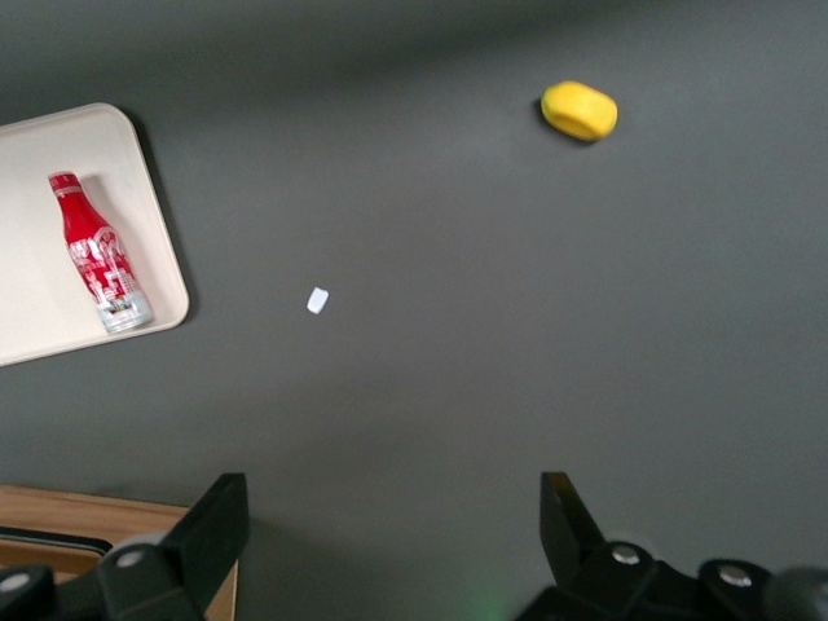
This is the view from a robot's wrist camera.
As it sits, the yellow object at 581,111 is 4.1cm tall.
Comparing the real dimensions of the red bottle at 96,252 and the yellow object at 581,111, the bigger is the red bottle.
